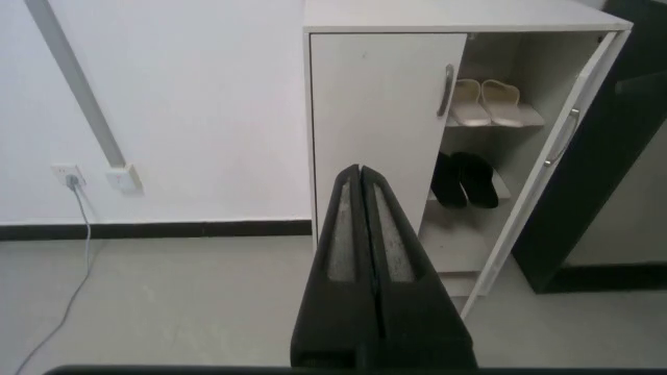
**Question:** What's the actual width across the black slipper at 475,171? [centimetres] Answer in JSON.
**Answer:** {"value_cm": 7.1}

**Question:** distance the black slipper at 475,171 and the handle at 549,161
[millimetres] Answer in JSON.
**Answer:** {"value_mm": 169}

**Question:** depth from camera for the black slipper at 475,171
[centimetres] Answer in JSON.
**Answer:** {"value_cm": 74.3}

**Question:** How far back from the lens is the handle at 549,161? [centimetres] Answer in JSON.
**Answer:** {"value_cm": 58.6}

